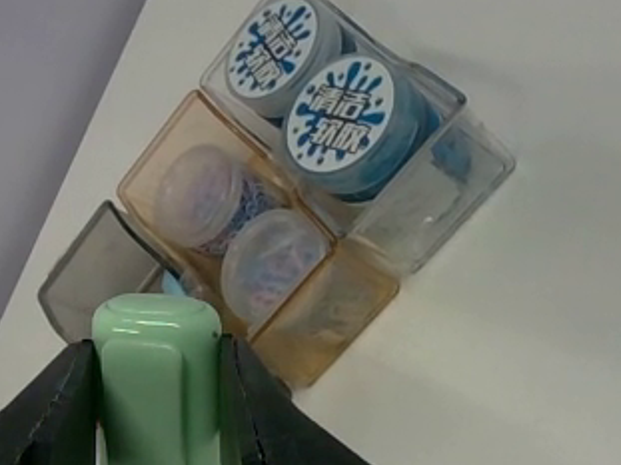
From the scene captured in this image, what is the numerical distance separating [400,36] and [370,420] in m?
0.216

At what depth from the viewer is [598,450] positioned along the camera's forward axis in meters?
0.322

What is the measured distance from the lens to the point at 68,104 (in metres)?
0.637

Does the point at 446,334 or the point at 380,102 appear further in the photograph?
the point at 446,334

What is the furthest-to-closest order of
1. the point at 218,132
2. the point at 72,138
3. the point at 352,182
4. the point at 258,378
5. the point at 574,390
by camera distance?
the point at 72,138, the point at 218,132, the point at 352,182, the point at 574,390, the point at 258,378

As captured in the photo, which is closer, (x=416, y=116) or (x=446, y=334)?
(x=416, y=116)

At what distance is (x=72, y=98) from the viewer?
63.9 cm

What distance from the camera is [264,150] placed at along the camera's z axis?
42.3 centimetres

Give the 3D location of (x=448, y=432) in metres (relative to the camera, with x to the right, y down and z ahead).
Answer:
(0.060, 0.089, 0.360)

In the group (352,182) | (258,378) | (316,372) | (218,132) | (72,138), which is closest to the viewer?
(258,378)

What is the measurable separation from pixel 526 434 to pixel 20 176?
450 mm

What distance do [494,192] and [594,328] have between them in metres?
0.081

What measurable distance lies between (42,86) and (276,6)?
11.03 inches

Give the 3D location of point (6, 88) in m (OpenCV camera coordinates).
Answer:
(-0.238, -0.114, 0.596)

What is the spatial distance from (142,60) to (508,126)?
12.70 inches

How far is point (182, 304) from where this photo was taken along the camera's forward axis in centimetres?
14.3

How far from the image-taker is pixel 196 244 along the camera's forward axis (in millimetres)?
431

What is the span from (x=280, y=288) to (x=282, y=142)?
0.229 feet

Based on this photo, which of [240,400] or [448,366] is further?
[448,366]

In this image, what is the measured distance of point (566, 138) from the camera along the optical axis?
37.8cm

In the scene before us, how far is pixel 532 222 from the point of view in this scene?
37.3 centimetres

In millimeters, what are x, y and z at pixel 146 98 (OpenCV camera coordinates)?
(-124, -102, 591)

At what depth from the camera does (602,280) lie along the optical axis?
1.135 feet
